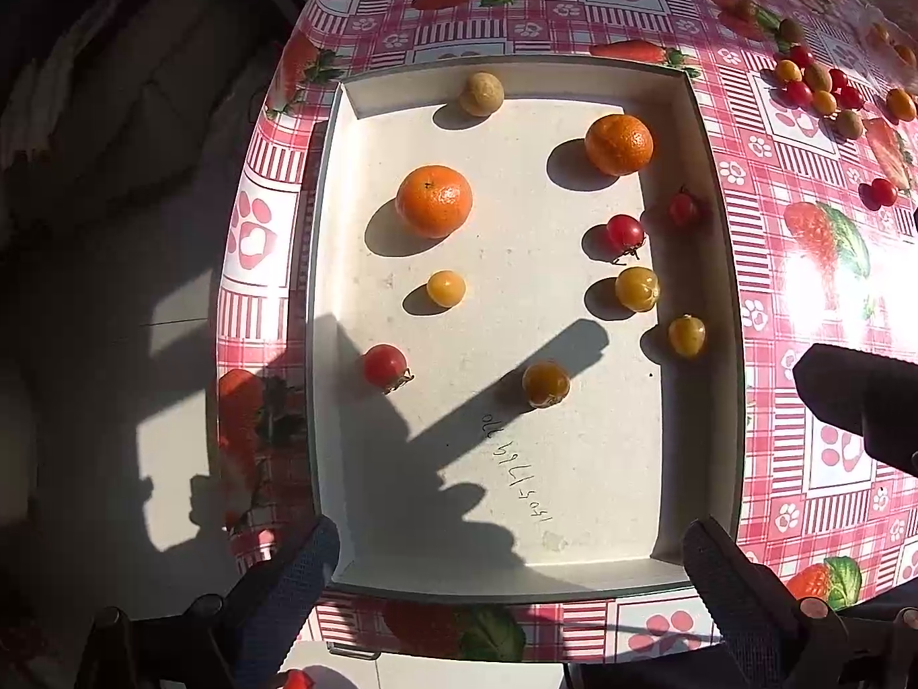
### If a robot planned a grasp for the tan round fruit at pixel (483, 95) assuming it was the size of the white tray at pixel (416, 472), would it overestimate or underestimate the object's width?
overestimate

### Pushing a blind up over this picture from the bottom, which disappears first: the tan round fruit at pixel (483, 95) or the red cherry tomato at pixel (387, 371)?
the red cherry tomato

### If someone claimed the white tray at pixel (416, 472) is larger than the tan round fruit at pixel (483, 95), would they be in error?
no

